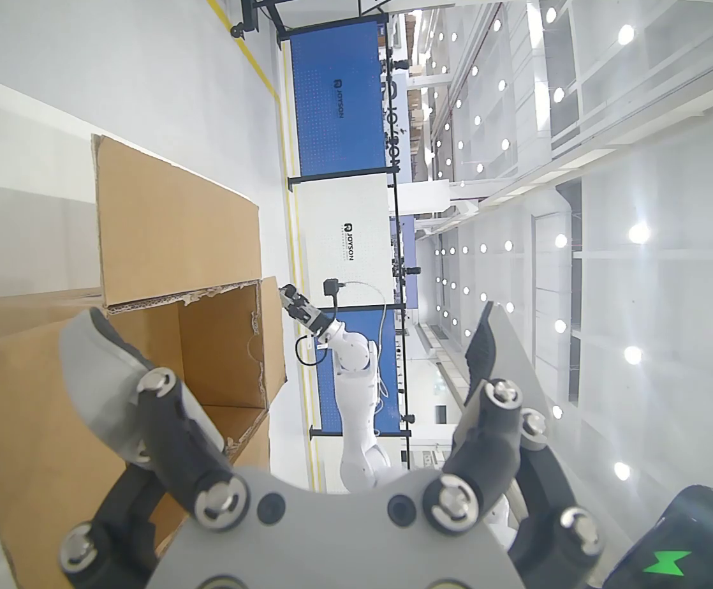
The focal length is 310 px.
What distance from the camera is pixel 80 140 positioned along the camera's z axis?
1.085 ft

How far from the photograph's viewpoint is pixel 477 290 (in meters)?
7.04

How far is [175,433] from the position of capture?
0.228 feet

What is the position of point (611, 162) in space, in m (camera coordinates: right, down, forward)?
(3.314, -1.714, 3.948)

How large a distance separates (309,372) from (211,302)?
294.0 centimetres

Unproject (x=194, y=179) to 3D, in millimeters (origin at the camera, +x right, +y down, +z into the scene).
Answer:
(-160, -114, 290)

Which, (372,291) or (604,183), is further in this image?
(604,183)

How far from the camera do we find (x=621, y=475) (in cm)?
402.4

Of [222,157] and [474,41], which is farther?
[474,41]

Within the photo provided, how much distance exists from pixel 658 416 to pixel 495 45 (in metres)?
6.06

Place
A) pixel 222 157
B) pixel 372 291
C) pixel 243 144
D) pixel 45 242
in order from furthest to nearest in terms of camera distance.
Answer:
pixel 372 291 > pixel 243 144 > pixel 222 157 > pixel 45 242

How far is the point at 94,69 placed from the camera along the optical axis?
3.182 ft

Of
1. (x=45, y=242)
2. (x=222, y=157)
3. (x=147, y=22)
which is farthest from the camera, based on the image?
(x=222, y=157)

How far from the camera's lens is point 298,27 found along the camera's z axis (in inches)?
115.09

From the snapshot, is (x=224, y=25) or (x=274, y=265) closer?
(x=224, y=25)

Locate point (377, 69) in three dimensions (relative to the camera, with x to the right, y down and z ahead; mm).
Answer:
(210, -2171, 2889)

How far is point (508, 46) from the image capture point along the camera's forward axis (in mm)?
4796

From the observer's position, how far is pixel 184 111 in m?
1.49

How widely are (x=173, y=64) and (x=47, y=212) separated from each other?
5.329 feet

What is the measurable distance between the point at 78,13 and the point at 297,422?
10.388 ft

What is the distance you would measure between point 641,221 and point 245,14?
463.2cm

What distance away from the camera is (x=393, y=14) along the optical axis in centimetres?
298.5

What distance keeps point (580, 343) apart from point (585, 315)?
1.461 ft
